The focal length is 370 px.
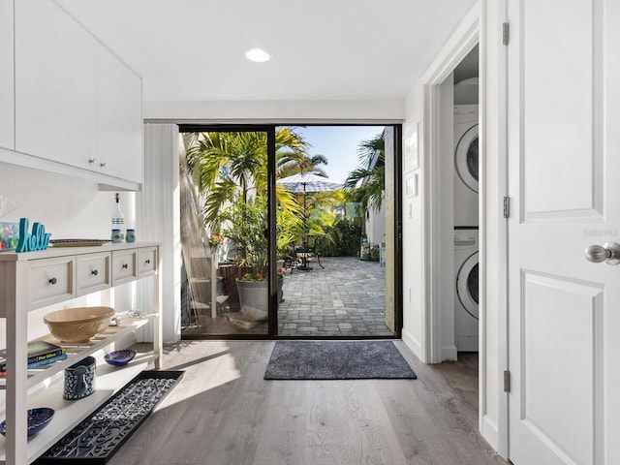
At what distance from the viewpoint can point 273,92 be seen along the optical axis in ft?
10.5

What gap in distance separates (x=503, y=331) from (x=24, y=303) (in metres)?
2.02

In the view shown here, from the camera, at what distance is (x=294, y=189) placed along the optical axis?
3.64 m

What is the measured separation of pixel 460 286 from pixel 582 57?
218 centimetres

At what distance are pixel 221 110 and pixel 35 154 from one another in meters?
1.91

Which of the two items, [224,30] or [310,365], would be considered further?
[310,365]

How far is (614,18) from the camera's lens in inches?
42.3

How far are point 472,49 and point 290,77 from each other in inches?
51.8

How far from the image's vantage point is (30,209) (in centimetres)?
211

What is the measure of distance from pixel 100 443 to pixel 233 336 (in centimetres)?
177

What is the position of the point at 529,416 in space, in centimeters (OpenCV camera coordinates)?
(90, 75, 151)

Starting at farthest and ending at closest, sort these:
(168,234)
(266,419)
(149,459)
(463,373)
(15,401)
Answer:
(168,234)
(463,373)
(266,419)
(149,459)
(15,401)

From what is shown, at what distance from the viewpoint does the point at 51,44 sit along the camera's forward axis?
1.81m

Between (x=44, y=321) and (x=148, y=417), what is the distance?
81cm

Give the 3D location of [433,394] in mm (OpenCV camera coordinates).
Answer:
(789, 1036, 2354)

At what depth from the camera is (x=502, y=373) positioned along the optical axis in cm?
167

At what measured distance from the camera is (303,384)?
251 cm

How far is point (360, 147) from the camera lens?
11.9 feet

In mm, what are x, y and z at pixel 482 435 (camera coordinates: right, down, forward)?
(878, 1030, 1871)

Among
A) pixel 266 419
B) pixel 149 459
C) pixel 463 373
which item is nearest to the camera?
pixel 149 459

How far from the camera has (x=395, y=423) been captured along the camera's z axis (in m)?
2.00

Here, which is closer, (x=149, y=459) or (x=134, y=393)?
(x=149, y=459)

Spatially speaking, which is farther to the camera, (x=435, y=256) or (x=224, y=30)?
(x=435, y=256)
